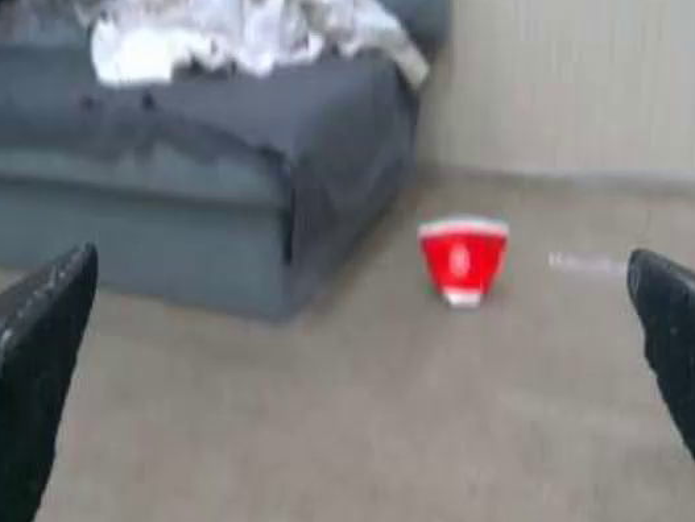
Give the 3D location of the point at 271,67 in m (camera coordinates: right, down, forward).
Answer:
(-0.155, -0.293, 1.312)

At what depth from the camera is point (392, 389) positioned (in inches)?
37.76

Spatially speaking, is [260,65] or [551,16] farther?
[551,16]

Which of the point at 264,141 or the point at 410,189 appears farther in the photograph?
the point at 410,189

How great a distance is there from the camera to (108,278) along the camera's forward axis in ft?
4.02

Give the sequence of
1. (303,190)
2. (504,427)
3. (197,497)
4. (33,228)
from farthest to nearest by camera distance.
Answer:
(33,228)
(303,190)
(504,427)
(197,497)

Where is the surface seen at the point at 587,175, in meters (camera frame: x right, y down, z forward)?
(0.588, -0.156, 1.656)

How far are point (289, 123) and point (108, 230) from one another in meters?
0.41

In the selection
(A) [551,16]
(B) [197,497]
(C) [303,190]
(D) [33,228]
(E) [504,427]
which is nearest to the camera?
(B) [197,497]

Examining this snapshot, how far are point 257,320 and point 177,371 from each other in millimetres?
176

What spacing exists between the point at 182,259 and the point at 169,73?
294 mm

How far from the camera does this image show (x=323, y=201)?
1099 mm

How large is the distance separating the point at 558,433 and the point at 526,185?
81.7cm

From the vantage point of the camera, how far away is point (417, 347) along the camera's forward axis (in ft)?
3.46

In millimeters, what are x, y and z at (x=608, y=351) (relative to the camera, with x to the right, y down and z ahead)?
(402, 106, 1042)

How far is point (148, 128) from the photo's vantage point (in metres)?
1.08

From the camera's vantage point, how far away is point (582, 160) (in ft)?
5.42

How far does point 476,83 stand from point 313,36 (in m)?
0.50

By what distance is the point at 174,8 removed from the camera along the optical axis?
139.5 centimetres

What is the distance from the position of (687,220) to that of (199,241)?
39.78 inches

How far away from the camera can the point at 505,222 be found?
1.45 meters

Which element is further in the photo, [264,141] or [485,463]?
[264,141]

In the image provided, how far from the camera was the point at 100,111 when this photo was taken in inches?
43.76
